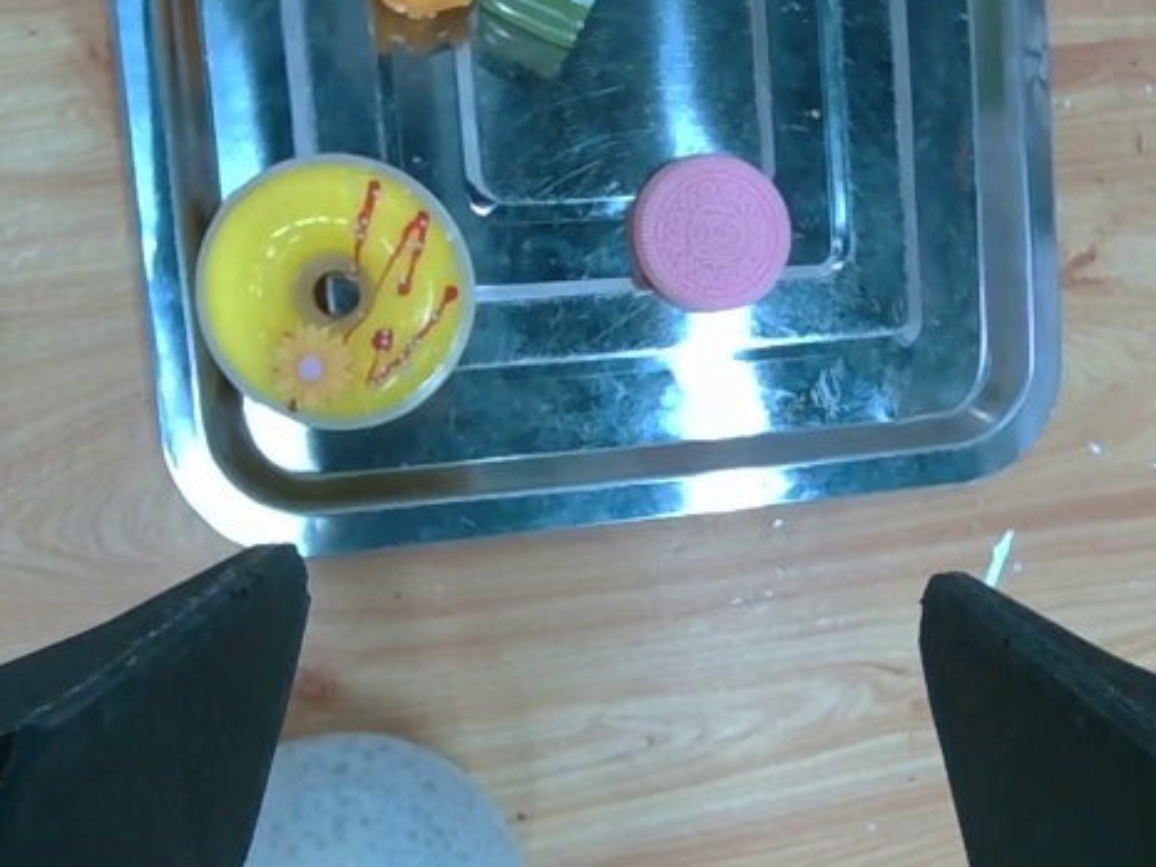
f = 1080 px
(1) Estimate the offset from the camera to the yellow doughnut in cm, expressed along x right, y up, z backward.
Solution: -6.9, 4.6, -26.5
